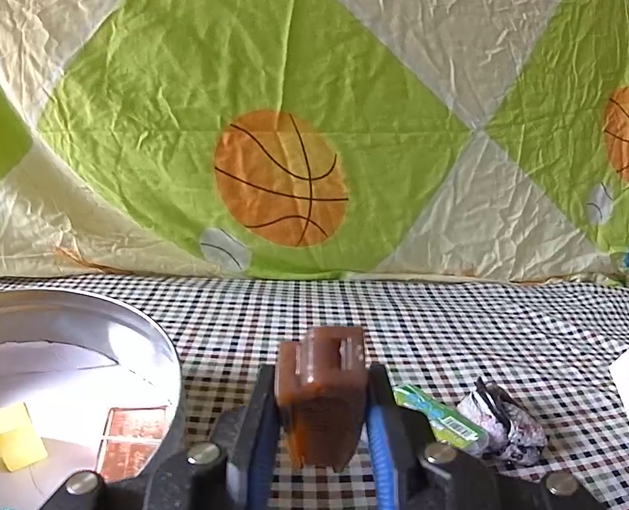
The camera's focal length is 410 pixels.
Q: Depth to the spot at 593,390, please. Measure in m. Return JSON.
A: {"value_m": 0.28}
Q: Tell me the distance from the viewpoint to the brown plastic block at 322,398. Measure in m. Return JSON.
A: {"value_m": 0.10}
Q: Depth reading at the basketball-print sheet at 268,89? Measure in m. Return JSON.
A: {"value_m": 0.42}
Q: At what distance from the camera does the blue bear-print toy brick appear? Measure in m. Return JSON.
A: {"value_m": null}
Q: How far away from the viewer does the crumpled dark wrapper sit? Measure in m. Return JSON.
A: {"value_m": 0.22}
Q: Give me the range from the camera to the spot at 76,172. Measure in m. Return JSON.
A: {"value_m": 0.42}
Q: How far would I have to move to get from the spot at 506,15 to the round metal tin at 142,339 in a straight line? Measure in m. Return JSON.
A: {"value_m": 0.55}
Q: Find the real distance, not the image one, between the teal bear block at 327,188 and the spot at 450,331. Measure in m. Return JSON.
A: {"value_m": null}
